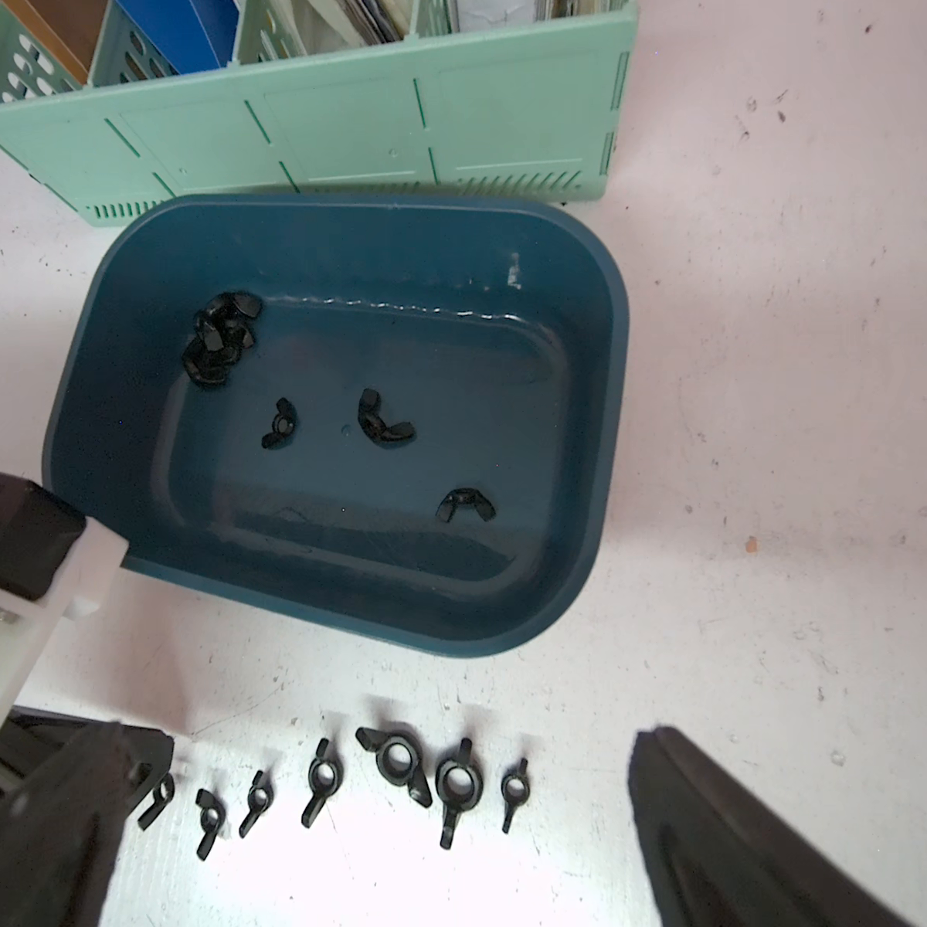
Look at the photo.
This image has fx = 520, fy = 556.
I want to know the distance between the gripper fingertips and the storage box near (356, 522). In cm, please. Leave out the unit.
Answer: 17.1
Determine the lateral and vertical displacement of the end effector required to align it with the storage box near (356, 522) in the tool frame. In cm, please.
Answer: left 2.0 and down 5.5
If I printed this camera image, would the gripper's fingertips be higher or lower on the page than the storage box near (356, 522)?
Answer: lower
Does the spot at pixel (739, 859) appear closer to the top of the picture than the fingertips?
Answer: no
